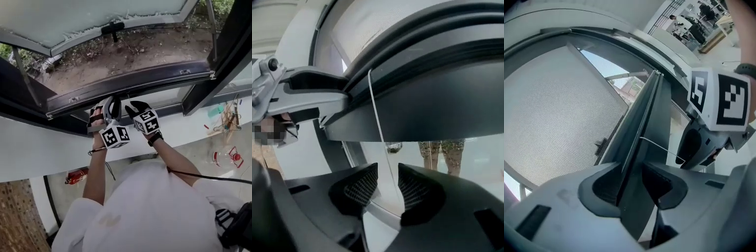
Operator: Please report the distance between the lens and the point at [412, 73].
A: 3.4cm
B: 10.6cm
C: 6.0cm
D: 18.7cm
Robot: C: 6.0cm
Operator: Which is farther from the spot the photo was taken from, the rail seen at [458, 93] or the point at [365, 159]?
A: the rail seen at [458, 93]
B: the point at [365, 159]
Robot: B: the point at [365, 159]
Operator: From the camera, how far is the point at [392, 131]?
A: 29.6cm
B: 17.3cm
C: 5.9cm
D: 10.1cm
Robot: D: 10.1cm
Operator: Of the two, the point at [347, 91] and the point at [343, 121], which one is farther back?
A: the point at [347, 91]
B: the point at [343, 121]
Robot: B: the point at [343, 121]
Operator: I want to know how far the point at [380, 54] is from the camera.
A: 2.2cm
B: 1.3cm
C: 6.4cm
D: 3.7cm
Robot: C: 6.4cm
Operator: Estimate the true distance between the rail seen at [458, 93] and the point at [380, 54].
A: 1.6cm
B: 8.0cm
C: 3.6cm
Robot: B: 8.0cm
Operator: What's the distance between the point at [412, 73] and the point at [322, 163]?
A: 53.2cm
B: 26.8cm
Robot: A: 53.2cm
